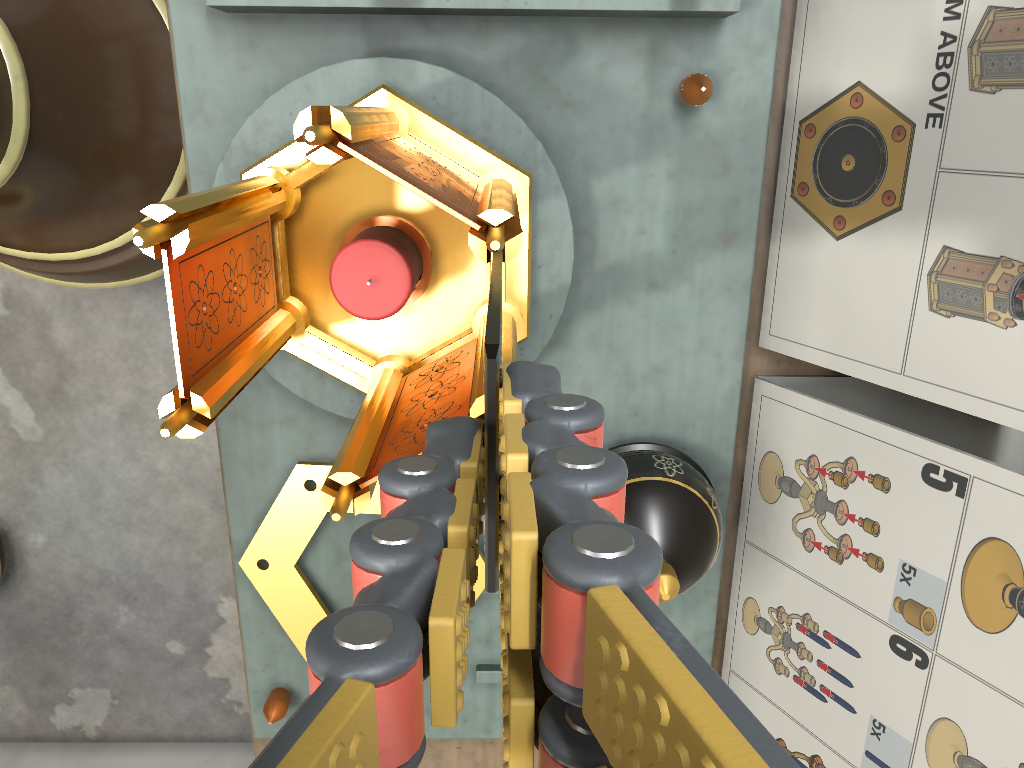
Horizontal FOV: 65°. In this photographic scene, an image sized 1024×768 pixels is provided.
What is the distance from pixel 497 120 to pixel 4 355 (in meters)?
1.26

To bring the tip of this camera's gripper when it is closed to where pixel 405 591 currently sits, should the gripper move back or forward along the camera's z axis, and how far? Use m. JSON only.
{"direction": "back", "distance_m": 0.053}

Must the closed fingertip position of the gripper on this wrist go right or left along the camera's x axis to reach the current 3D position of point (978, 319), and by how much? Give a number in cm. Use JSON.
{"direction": "right", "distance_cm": 21.8}

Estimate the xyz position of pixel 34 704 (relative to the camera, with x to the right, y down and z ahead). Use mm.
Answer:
(-932, 625, 1567)

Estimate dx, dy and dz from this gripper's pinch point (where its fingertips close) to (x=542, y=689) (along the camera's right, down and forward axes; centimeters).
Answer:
(0.9, 2.5, -4.6)

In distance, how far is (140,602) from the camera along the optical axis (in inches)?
58.86

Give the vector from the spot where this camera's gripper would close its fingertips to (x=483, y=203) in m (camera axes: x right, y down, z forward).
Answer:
(-0.007, -0.091, 0.140)

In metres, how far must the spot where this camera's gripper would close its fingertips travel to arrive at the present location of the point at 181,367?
0.17

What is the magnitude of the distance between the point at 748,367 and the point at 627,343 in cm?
8.0

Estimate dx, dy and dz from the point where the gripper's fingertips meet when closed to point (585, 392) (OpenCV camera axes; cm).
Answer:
(4.9, -1.6, 31.9)

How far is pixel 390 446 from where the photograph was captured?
0.33m

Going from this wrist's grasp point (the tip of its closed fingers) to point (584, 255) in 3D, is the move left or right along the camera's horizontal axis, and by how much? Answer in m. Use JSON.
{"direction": "right", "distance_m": 0.046}

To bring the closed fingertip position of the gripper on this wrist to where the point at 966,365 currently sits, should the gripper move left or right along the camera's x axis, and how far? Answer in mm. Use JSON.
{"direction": "right", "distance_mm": 217}

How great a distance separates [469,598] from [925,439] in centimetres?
33.9

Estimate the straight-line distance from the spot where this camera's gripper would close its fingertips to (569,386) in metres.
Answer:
0.32

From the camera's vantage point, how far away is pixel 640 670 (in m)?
0.08

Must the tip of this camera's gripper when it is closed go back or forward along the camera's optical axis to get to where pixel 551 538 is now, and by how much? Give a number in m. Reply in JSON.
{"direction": "back", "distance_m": 0.066}

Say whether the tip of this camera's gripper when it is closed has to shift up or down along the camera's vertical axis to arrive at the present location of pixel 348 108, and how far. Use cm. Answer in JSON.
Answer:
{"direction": "up", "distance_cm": 12.1}

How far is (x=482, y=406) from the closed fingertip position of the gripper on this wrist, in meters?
0.13

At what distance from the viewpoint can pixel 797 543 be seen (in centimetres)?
48.3
